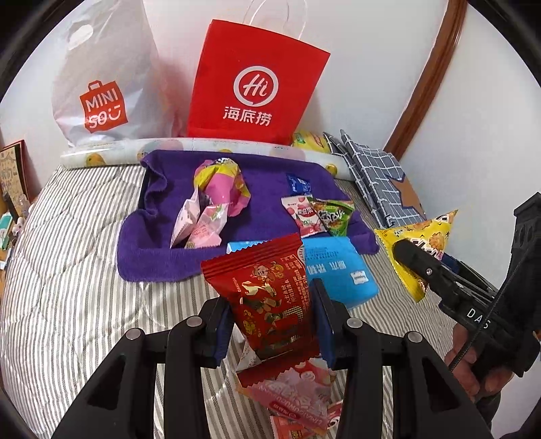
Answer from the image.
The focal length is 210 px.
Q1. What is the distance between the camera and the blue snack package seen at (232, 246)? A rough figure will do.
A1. 8 in

